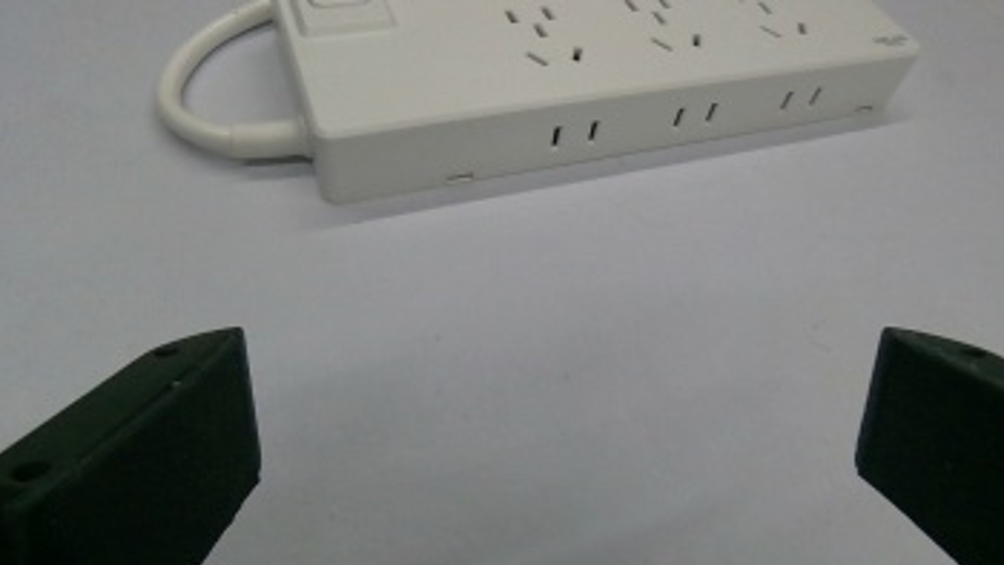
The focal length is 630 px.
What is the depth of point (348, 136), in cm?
16.5
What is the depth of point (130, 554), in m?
0.07
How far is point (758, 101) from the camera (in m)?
0.21
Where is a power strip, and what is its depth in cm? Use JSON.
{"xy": [583, 87], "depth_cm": 18.5}
